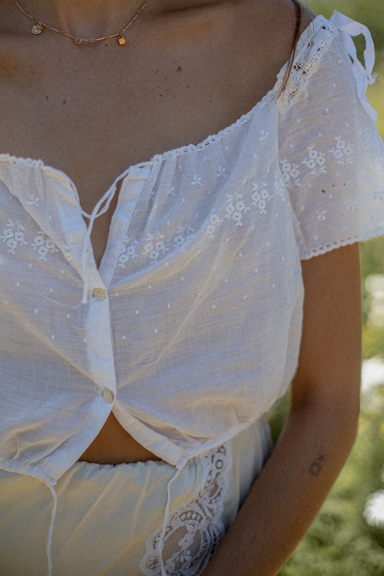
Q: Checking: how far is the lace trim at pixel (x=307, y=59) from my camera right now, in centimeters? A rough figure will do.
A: 83cm
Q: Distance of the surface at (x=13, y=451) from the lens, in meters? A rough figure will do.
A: 0.80m
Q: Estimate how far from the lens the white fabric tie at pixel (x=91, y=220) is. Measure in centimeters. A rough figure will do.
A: 78cm
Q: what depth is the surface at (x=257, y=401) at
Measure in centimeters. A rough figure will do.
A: 81cm
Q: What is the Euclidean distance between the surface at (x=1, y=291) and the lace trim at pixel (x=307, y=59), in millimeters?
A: 354mm
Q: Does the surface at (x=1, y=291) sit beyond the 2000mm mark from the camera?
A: no
